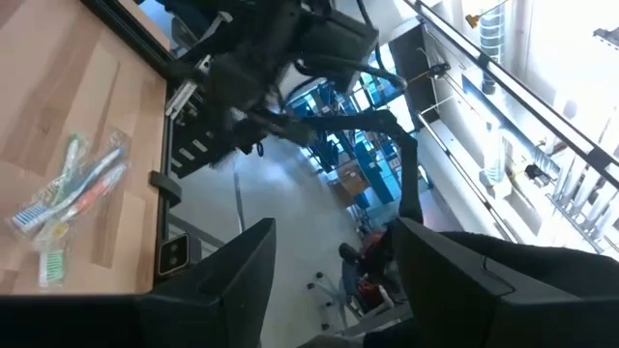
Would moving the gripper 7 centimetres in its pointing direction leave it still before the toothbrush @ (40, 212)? Yep
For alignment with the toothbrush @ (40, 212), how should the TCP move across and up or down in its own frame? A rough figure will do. Left by 0.27 metres, then down by 0.08 metres
